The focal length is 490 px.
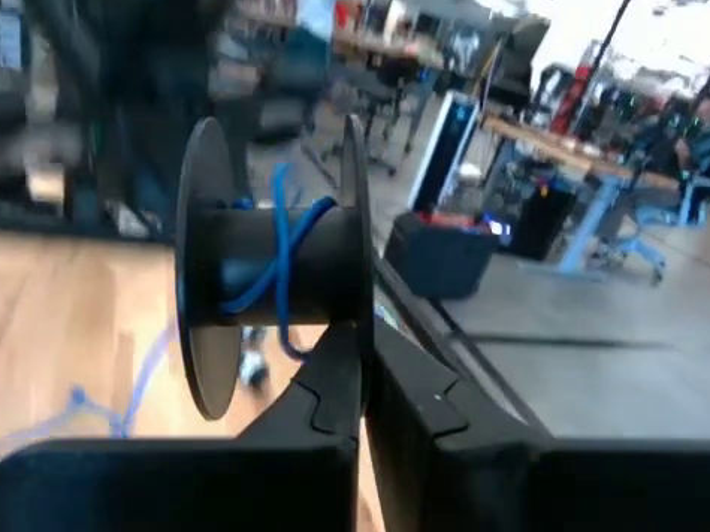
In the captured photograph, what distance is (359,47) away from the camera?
3893 mm

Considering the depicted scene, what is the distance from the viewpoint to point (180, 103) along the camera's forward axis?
20.9cm

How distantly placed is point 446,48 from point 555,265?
224.3 centimetres

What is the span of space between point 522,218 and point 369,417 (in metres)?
3.32

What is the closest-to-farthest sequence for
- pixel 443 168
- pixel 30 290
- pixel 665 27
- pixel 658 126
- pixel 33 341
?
pixel 33 341
pixel 30 290
pixel 443 168
pixel 658 126
pixel 665 27

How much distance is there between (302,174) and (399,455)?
3543 mm

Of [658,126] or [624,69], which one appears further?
[624,69]

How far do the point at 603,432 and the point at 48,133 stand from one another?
205.9 centimetres

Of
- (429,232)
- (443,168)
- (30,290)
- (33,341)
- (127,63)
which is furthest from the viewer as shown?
(443,168)

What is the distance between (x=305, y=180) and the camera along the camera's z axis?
11.192 ft

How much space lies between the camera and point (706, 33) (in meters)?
3.19

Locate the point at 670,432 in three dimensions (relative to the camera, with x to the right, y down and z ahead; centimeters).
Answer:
(121.3, 64.4, 196.7)

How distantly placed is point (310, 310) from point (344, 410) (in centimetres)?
5.5

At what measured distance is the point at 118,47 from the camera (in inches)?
7.85

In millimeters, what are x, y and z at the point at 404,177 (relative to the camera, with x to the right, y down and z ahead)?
(396, -736, 4015)

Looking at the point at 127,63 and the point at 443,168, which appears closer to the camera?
the point at 127,63

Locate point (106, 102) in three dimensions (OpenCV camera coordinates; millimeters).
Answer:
(-110, -72, 201)

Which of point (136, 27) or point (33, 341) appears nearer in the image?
point (136, 27)

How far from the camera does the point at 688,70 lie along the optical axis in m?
3.29

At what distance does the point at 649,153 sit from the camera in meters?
2.99

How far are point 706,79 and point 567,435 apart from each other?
8.723 feet

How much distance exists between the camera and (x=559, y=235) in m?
3.42

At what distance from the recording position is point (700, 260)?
173.69 inches
